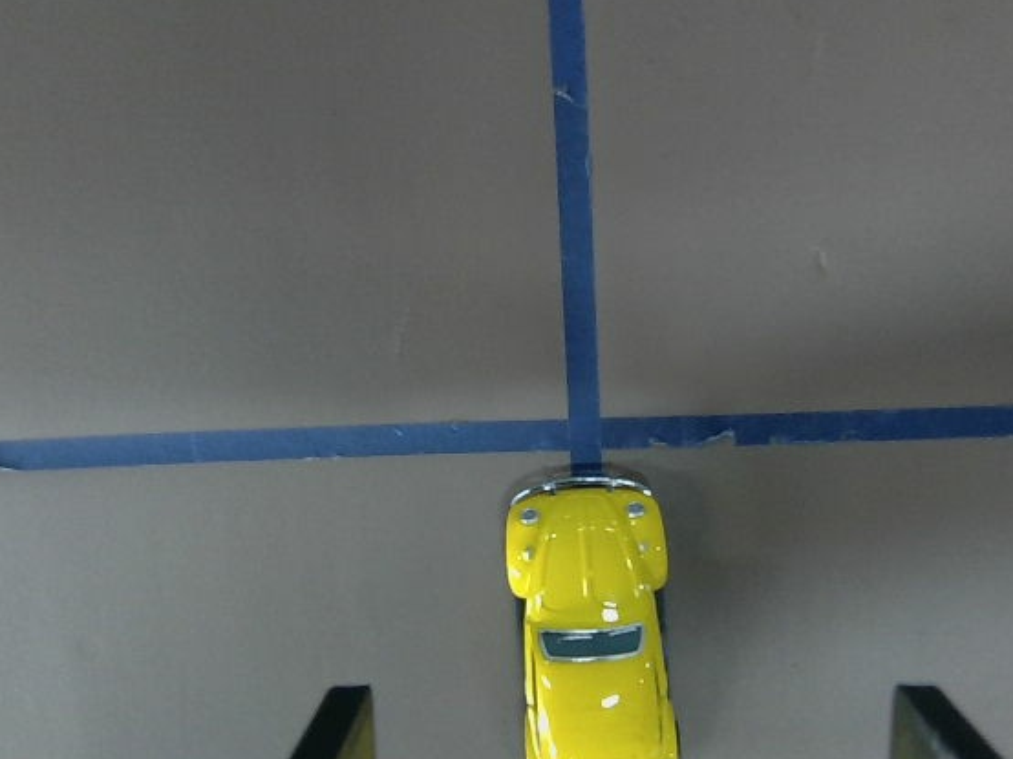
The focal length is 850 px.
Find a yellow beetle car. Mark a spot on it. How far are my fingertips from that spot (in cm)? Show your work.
Where the fingertips would meet: at (626, 706), depth ≈ 16.0 cm
Yellow beetle car: at (586, 534), depth ≈ 23.8 cm
Ahead = object depth - fingertip depth = 23.8 - 16.0 = 7.8 cm
Right of the fingertips ≈ -0.5 cm
Down from the fingertips ≈ -2.0 cm
Total distance = √(ahead² + right² + down²) = √(7.8² + (-0.5)² + (-2.0)²) = 8.1 cm
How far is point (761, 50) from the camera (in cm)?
24.1
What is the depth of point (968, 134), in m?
0.244
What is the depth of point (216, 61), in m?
0.242
